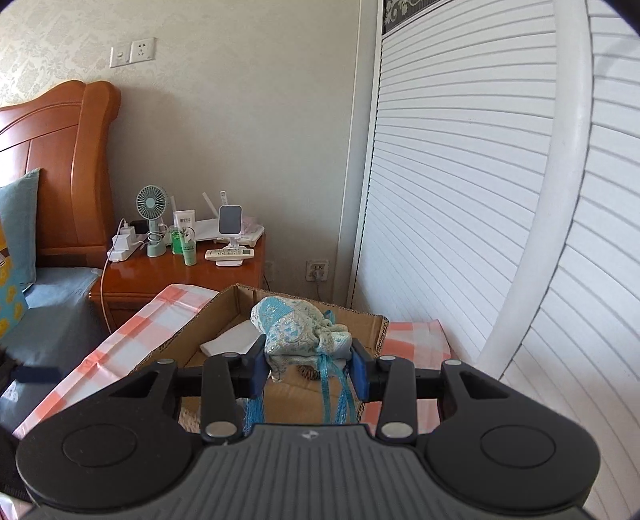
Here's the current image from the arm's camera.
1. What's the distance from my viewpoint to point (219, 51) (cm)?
72.4cm
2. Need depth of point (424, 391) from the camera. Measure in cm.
9.4cm
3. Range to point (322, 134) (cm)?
91.2cm
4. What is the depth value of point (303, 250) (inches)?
44.0in
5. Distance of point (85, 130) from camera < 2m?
Yes
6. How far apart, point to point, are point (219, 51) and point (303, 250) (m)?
0.780m
